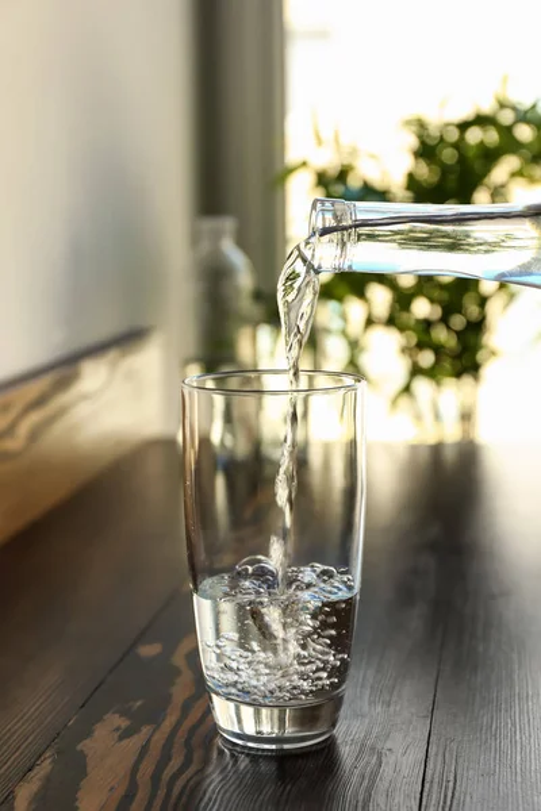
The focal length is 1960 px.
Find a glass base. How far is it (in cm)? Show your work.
Location: (276, 723)
Edge pixels: (217, 723), (334, 725)
Apparent size = sqrt((334 - 217)**2 + (725 - 723)**2) = 117 px
True size ~ 4.5 cm
Distance = focal length * true size / apparent size = 1960 * 4.5 / 117 = 75.4 cm
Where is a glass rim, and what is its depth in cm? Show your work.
Location: (245, 373)
Edge pixels: (181, 383), (365, 381)
Apparent size = sqrt((365 - 181)**2 + (383 - 381)**2) = 184 px
True size ~ 7.2 cm
Distance = focal length * true size / apparent size = 1960 * 7.2 / 184 = 76.7 cm
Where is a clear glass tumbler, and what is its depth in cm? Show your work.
Location: (250, 560)
Edge pixels: (272, 373), (277, 749)
Apparent size = sqrt((277 - 272)**2 + (749 - 373)**2) = 376 px
True size ~ 14.7 cm
Distance = focal length * true size / apparent size = 1960 * 14.7 / 376 = 76.6 cm
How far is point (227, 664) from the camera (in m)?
0.756
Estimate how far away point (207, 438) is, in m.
0.777
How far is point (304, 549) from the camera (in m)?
0.774
